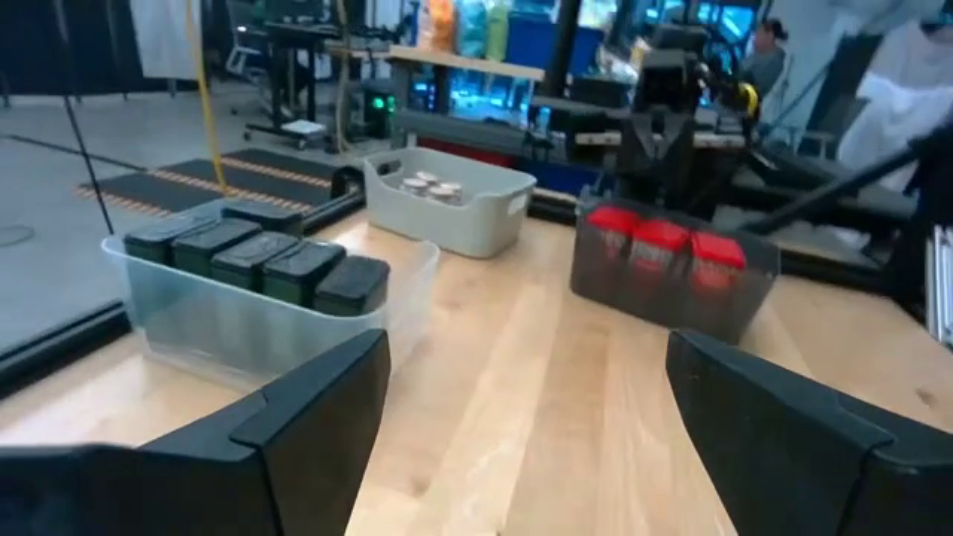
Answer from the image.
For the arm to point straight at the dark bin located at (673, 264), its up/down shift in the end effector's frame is 9.4 cm down.
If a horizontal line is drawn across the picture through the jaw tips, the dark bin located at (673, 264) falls above it.
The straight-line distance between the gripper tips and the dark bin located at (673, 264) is 39.3 cm.
